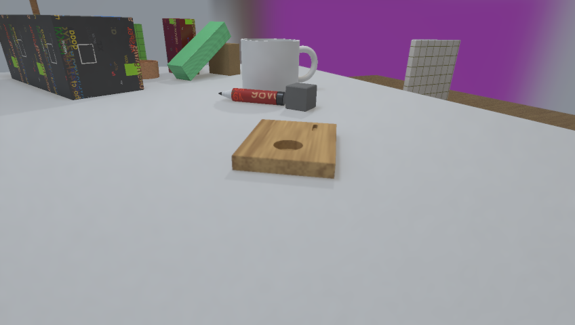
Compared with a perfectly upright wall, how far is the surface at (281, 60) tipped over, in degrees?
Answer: 0°
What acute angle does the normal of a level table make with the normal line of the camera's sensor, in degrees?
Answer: 66°
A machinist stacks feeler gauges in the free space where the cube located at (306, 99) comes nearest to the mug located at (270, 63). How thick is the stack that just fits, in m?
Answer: 0.04 meters
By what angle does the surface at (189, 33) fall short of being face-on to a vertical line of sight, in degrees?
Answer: 90°
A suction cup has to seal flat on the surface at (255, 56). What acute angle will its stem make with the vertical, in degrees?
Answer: 90°
